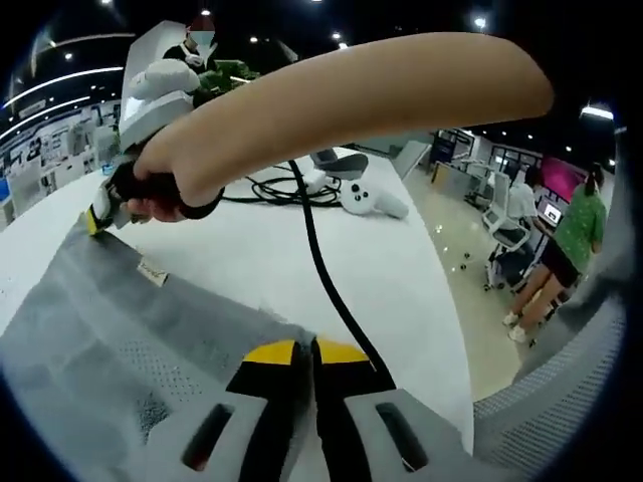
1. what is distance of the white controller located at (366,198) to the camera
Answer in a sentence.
The white controller located at (366,198) appears at a camera distance of 0.366 m.
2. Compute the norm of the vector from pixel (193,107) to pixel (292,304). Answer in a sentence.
Measured point to point, pixel (193,107) and pixel (292,304) are 0.188 m apart.
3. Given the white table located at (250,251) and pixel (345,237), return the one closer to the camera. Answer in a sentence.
In the comparison between the white table located at (250,251) and pixel (345,237), the closer to the camera is the white table located at (250,251).
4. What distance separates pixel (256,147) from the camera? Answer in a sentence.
The estimated depth of pixel (256,147) from the camera is 0.093 m.
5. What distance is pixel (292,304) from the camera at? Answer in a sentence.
The camera is separated from pixel (292,304) by 0.183 m.
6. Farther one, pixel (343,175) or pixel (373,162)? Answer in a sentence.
From the camera's viewpoint, the farther of pixel (343,175) and pixel (373,162) is pixel (373,162).
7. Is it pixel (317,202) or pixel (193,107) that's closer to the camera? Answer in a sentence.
Between pixel (317,202) and pixel (193,107), the one closer to the camera is pixel (193,107).
